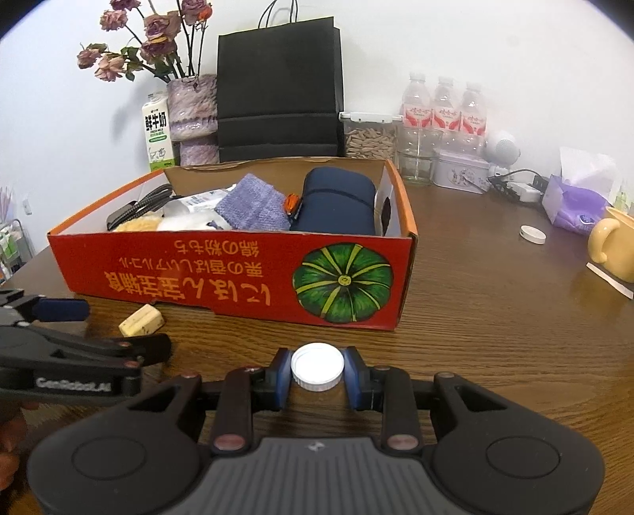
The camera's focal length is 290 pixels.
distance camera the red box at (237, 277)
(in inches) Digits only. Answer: 7.2
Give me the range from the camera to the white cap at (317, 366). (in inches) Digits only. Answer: 5.1
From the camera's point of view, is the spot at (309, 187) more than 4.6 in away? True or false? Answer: True
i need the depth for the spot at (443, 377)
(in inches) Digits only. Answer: 3.5
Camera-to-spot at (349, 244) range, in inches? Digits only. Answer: 6.2
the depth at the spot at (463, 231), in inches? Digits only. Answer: 13.0
